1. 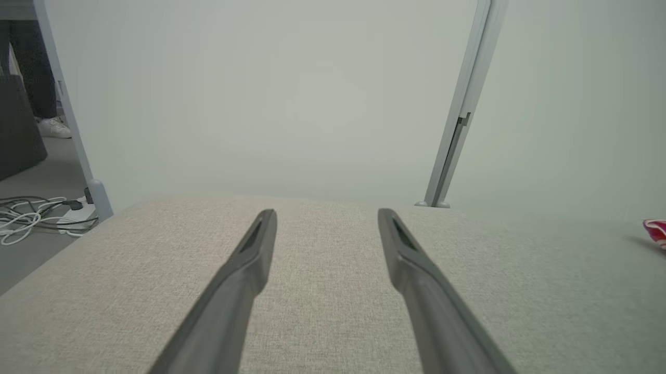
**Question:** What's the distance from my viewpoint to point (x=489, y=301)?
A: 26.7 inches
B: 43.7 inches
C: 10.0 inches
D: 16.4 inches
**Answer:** C

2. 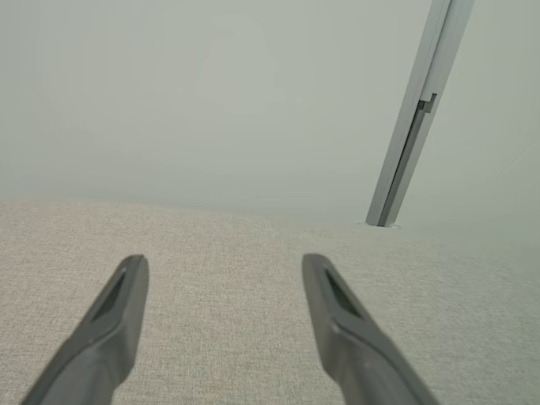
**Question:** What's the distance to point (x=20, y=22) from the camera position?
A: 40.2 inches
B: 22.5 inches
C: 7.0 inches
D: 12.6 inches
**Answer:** B

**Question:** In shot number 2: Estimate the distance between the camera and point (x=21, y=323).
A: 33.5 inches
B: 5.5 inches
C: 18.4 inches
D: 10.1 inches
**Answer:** D

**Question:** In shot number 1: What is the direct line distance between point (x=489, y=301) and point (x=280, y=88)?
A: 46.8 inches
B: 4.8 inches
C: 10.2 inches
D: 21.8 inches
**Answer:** D

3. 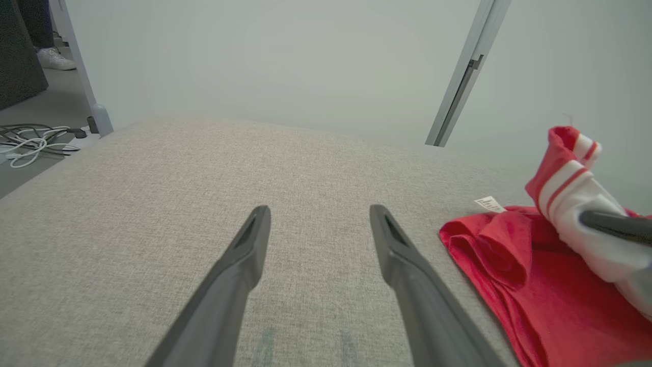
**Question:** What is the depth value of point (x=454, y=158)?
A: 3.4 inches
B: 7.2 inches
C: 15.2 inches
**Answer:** C

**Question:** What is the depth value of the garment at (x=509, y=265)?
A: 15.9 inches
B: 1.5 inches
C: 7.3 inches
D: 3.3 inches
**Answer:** C

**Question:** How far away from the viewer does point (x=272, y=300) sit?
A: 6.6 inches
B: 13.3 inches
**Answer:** A

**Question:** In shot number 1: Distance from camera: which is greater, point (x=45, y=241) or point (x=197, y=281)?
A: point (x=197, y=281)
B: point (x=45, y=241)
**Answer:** B

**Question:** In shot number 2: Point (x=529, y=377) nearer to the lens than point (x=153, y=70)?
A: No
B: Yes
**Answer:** B

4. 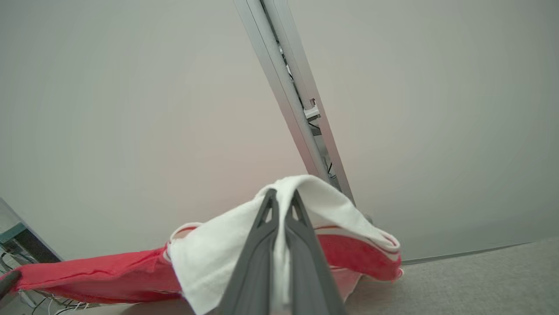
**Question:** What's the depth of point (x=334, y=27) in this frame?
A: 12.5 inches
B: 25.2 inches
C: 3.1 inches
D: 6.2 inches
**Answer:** A

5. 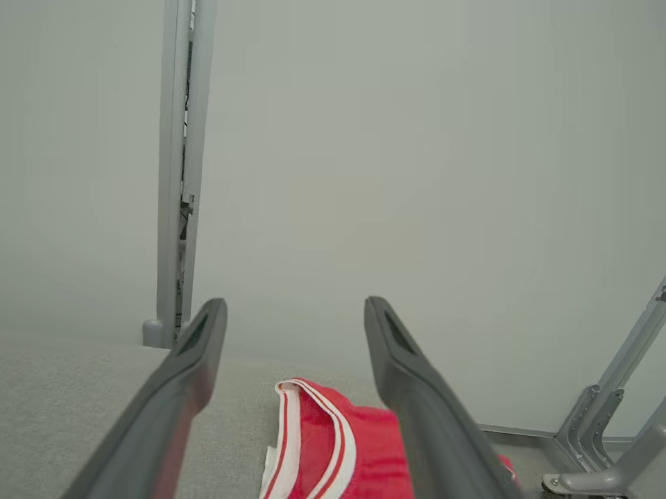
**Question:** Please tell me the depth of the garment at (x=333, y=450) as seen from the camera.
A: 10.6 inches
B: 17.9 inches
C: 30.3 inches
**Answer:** A

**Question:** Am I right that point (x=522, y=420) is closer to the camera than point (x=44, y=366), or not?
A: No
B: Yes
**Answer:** A

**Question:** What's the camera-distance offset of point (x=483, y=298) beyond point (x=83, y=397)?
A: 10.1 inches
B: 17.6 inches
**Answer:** B

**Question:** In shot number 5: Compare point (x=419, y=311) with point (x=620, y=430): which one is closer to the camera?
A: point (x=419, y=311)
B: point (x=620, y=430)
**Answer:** A

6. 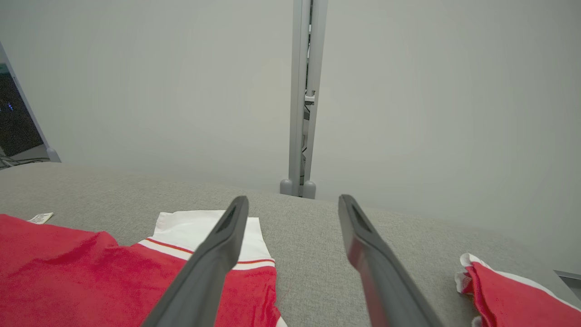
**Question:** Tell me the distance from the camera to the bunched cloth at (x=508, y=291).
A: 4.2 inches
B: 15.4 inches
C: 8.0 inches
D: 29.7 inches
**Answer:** C

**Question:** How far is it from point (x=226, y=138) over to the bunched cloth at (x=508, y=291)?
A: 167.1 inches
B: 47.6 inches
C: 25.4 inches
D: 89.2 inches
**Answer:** C

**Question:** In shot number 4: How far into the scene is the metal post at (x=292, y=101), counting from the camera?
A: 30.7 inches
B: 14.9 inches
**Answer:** B

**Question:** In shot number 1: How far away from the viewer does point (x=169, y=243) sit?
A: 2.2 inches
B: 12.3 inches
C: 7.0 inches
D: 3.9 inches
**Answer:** B

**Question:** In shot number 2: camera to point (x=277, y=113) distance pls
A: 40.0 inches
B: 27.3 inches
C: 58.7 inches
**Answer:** B

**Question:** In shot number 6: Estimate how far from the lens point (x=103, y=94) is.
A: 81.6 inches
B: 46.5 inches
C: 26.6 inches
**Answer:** C

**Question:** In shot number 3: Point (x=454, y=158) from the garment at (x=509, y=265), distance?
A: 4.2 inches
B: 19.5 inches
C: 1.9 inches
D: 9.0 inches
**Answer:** D

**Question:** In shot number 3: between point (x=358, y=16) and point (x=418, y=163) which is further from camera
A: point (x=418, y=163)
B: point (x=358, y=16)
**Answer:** B

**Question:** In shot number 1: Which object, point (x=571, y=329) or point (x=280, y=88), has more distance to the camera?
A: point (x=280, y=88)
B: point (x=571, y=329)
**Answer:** A

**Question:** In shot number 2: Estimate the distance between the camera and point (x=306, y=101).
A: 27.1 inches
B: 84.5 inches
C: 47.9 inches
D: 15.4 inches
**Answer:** A

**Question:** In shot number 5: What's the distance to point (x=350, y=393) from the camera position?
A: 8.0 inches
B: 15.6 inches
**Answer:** B

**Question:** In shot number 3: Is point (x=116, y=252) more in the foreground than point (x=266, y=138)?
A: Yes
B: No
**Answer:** A

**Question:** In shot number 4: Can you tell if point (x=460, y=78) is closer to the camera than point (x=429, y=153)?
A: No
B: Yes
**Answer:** B

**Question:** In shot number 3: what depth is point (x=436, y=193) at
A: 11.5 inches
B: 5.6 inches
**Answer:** A

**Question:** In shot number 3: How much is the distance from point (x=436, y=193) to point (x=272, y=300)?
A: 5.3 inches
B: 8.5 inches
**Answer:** B

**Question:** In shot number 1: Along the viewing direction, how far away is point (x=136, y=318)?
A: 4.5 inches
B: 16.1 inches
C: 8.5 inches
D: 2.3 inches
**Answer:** C

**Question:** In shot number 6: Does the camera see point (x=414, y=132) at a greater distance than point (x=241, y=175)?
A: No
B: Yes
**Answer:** A

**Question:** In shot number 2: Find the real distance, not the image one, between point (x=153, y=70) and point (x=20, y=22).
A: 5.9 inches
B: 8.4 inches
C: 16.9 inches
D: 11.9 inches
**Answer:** B

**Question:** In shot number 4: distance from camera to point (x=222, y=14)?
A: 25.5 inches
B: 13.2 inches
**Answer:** B

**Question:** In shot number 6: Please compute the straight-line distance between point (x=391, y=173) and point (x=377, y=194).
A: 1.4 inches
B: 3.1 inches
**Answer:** B

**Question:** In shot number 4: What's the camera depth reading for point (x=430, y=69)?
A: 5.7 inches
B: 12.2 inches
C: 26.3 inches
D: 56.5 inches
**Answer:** B

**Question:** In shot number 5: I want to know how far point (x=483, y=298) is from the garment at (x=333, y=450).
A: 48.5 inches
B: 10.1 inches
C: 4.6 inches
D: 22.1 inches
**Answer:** D

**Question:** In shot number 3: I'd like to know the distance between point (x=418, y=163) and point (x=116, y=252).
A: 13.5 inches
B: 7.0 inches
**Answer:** A

